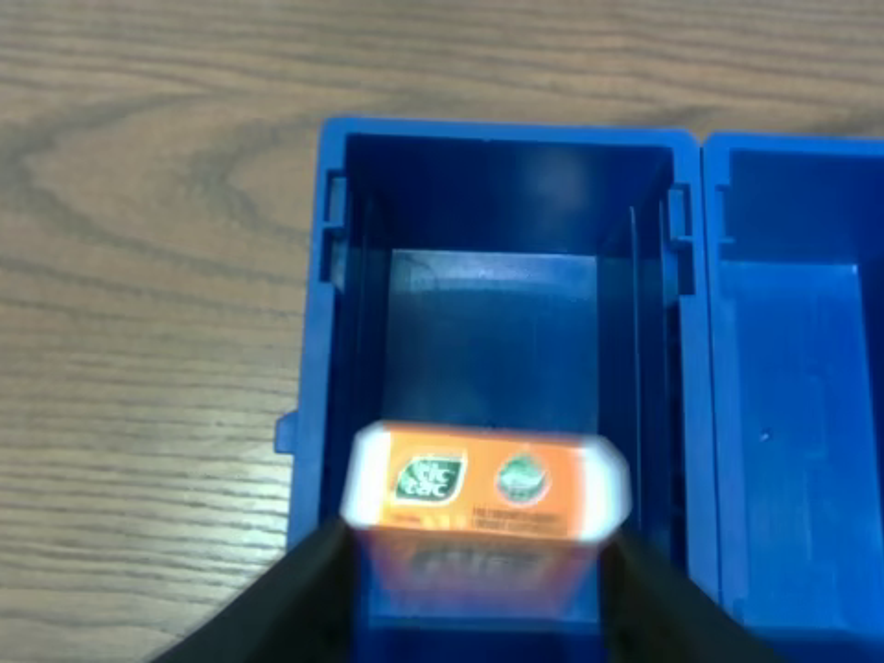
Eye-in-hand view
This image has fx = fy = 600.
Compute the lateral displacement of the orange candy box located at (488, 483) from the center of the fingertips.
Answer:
right by 0.3 cm
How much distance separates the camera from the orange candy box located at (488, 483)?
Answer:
roughly 8.7 cm
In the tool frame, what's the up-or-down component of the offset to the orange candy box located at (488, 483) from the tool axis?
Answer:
up by 1.7 cm
